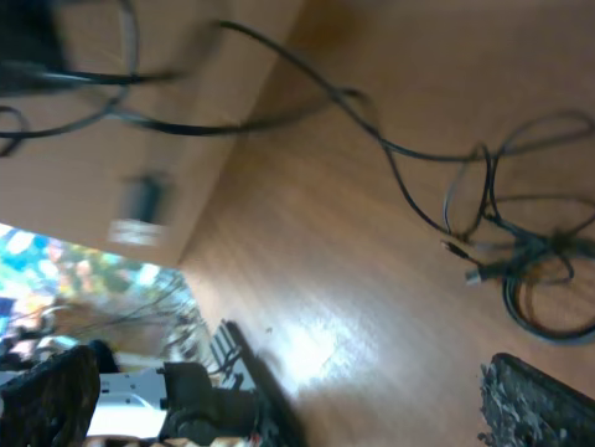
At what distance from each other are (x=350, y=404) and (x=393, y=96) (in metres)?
0.421

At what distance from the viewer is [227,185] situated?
3.114 ft

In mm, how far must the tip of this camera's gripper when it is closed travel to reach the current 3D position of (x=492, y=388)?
46

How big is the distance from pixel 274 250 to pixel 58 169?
0.507 m

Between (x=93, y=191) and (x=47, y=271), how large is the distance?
1.913m

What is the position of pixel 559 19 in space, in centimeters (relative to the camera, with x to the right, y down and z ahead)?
(27.5, -21.4, 41.9)

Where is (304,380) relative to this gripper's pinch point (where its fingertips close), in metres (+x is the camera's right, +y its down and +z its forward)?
(0.010, 0.178, 0.450)

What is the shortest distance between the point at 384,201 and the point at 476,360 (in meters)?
0.227

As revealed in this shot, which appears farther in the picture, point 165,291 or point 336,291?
point 165,291

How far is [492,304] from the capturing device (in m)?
0.381

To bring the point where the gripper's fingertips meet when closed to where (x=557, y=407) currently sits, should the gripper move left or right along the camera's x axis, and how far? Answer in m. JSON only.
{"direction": "right", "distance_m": 0.046}

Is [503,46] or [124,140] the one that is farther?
[124,140]

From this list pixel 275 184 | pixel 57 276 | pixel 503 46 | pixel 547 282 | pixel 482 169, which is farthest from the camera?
pixel 57 276

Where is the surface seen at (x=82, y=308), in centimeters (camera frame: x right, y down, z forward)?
(-136.2, 53.8, 253.0)

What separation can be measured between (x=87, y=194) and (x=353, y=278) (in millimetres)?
654

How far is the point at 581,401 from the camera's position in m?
0.069

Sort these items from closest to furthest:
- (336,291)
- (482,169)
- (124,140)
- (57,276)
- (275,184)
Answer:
(482,169)
(336,291)
(275,184)
(124,140)
(57,276)

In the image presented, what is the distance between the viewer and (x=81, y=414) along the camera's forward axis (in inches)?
3.43

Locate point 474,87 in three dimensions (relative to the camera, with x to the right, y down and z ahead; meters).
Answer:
(0.210, -0.162, 0.478)

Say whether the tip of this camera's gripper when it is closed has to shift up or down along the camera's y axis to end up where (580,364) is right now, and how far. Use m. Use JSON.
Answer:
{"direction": "down", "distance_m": 0.075}

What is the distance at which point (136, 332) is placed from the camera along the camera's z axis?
8.835 feet

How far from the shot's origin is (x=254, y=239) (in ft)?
2.530

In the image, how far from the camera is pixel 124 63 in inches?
32.33

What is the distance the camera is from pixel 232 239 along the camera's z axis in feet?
2.758

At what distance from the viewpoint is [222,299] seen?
0.792 metres

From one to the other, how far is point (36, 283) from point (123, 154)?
2.017 metres

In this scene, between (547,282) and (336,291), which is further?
(336,291)
